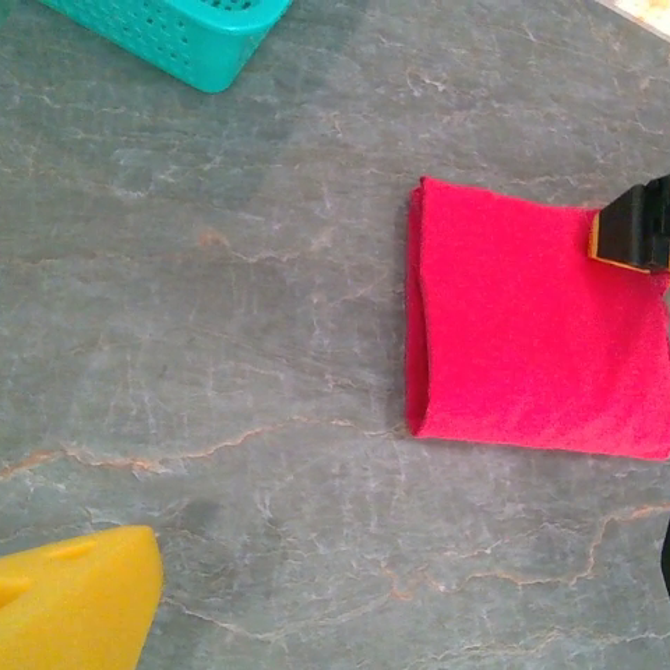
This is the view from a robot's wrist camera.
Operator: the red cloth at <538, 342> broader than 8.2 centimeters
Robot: yes
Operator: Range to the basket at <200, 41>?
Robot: 32.9 centimeters
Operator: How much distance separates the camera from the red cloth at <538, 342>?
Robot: 38.2 centimeters
